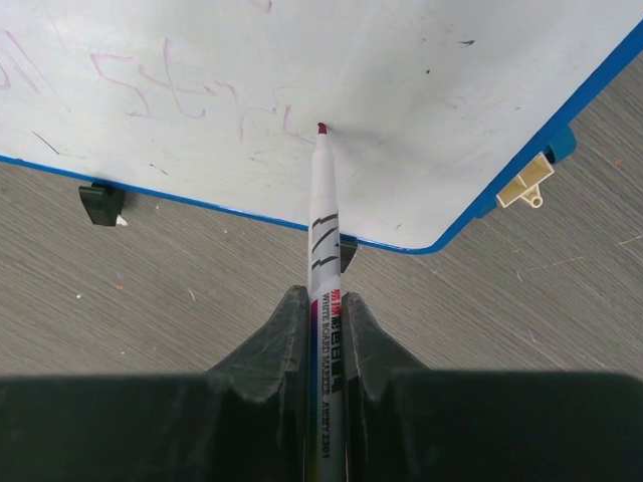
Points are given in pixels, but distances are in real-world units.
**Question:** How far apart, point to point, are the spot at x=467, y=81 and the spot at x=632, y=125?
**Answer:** 19.0cm

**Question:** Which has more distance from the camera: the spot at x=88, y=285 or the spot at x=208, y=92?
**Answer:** the spot at x=88, y=285

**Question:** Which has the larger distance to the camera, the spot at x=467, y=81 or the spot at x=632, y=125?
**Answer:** the spot at x=632, y=125

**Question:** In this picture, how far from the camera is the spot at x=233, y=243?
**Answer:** 28.4cm

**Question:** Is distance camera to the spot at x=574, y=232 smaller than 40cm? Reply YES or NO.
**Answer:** YES

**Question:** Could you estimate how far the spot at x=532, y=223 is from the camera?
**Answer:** 27.4cm

